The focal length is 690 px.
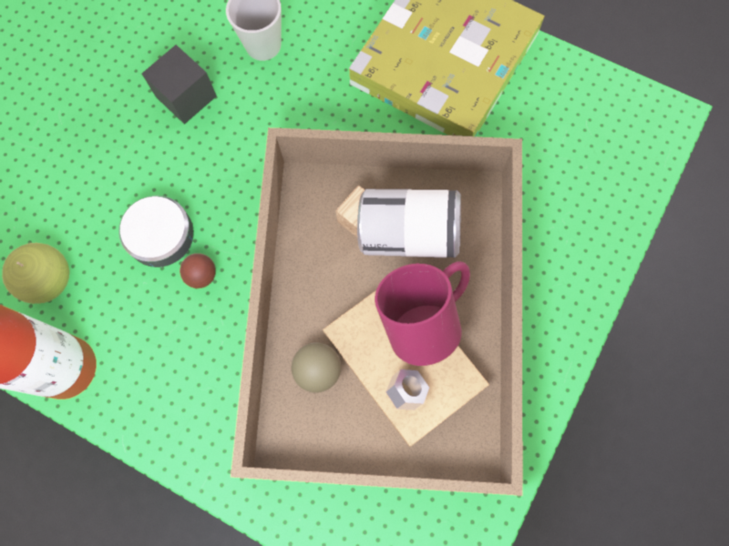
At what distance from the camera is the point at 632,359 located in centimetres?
143.2

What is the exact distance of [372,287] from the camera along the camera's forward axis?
0.837 m

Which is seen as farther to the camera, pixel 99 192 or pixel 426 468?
pixel 99 192

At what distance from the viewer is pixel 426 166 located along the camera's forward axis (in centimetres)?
87.1

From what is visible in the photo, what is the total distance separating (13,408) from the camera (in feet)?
4.697

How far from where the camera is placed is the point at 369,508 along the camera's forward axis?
2.531 feet

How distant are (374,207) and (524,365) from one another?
261mm

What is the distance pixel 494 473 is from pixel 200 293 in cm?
40.6

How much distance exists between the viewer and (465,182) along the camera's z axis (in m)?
0.872

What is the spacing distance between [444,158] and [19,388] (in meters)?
0.538

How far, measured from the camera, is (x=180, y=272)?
0.815 meters

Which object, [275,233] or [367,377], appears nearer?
[367,377]

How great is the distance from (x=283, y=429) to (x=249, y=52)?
0.494m

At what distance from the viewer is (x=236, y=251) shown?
2.809 ft

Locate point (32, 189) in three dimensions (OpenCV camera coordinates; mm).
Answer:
(-427, -107, 884)

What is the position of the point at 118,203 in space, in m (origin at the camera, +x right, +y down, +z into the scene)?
(-0.314, -0.089, 0.877)

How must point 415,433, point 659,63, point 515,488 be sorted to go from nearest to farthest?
point 515,488 < point 415,433 < point 659,63
